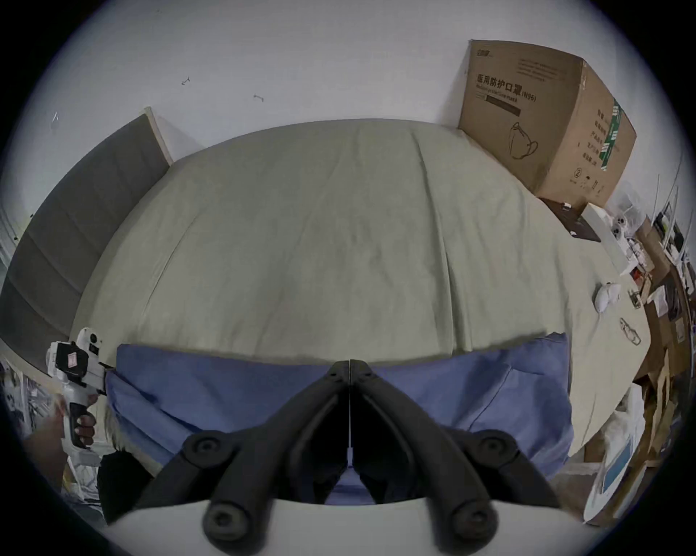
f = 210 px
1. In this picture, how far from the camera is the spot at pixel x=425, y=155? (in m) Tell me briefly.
0.480m or so.
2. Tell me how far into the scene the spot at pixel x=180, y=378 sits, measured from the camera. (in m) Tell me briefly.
The spot at pixel x=180, y=378 sits about 0.190m away.
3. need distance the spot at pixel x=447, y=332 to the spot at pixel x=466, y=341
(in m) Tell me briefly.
It's about 0.027m.
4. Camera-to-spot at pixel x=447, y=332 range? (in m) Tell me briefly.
It's 0.219m away.
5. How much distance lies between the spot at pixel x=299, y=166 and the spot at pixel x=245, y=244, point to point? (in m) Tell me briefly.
approx 0.267m
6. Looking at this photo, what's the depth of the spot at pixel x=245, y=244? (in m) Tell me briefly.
About 0.311m from the camera.
